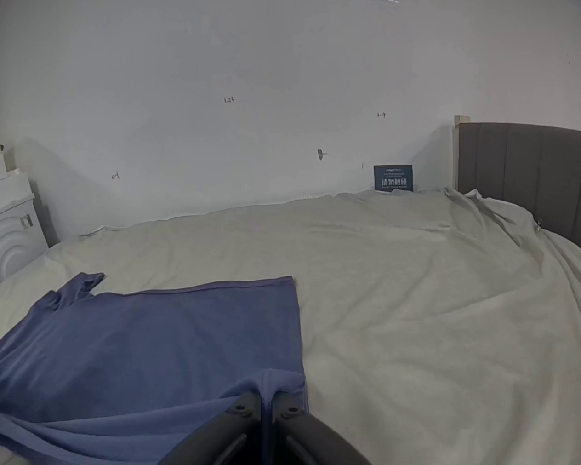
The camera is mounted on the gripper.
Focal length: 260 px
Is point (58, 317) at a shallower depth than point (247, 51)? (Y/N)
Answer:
Y
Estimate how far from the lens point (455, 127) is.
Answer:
36.6 in
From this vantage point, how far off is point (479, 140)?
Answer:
29.5 in
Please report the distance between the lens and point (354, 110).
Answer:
39.1 in
